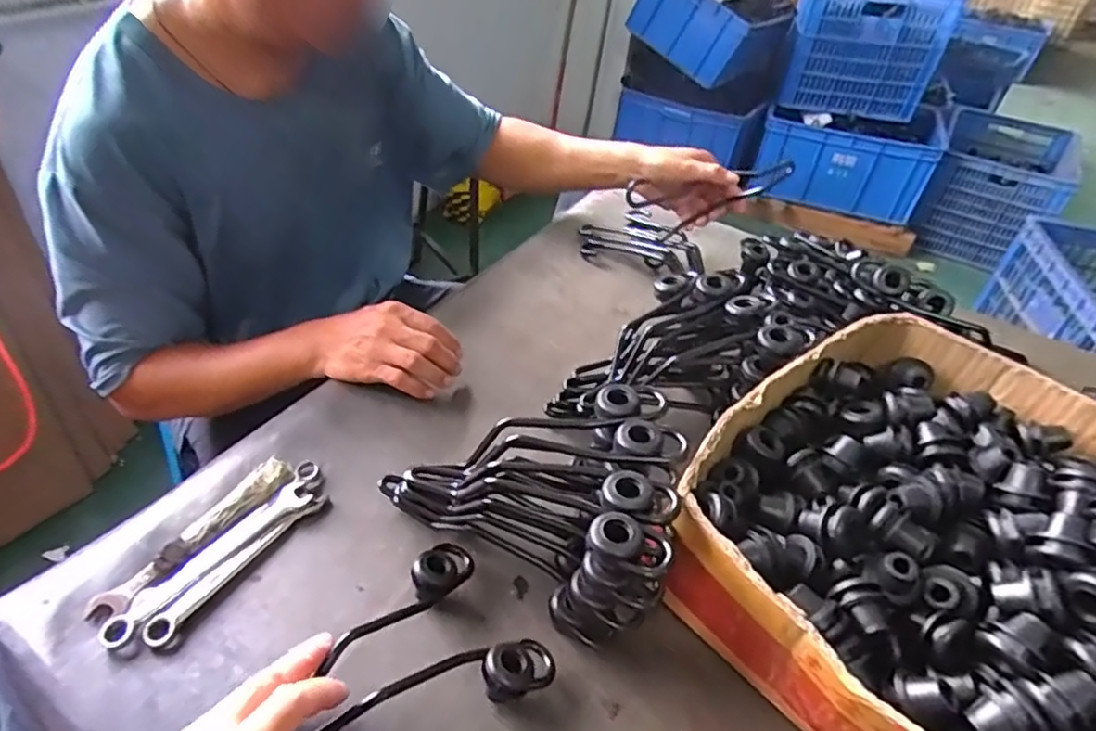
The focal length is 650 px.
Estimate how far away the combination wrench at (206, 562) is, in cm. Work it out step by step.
Edge pixels: (116, 650), (317, 480)
Actual span across the view ≈ 19.2 cm
Apparent span = √((317 - 116)² + (650 - 480)²) = 263 px
Depth = focal length × actual span / apparent span = 650 × 19.2 / 263 = 47.5 cm
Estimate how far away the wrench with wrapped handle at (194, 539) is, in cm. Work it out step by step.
Edge pixels: (85, 620), (284, 461)
Actual span across the view ≈ 19.1 cm
Apparent span = √((284 - 85)² + (620 - 461)²) = 255 px
Depth = focal length × actual span / apparent span = 650 × 19.1 / 255 = 48.7 cm
